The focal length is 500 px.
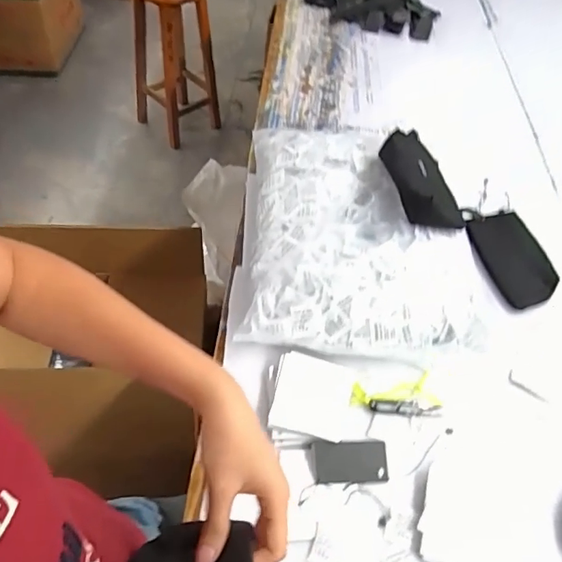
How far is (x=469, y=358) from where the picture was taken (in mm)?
685

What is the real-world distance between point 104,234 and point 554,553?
0.945 m

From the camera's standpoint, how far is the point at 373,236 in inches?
28.58

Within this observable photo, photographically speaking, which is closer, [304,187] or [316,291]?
[316,291]

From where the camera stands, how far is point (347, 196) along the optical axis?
0.770 meters

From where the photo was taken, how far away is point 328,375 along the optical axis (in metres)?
0.660

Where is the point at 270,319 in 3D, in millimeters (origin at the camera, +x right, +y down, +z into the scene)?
(-14, 53, 671)

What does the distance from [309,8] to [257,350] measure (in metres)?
1.215

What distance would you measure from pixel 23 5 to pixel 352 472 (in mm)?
2432

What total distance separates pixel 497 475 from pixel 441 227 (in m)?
0.344

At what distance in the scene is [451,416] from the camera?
0.657 metres

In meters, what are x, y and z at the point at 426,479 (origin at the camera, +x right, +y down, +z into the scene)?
(0.176, 0.241, 0.600)

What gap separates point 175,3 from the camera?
1.800 meters

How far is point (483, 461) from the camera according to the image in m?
0.629

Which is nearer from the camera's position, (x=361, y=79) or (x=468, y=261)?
(x=468, y=261)

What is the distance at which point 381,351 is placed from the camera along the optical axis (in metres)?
0.677

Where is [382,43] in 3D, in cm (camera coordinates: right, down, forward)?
(27.1, -63.7, 137.5)

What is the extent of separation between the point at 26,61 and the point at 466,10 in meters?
2.013

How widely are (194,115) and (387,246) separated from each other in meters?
1.796

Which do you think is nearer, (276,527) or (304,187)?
(276,527)

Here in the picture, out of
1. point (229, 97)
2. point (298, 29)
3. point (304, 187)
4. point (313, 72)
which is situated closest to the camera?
point (304, 187)

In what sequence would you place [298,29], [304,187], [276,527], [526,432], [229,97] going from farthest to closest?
[229,97]
[298,29]
[304,187]
[526,432]
[276,527]

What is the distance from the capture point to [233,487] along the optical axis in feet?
1.164
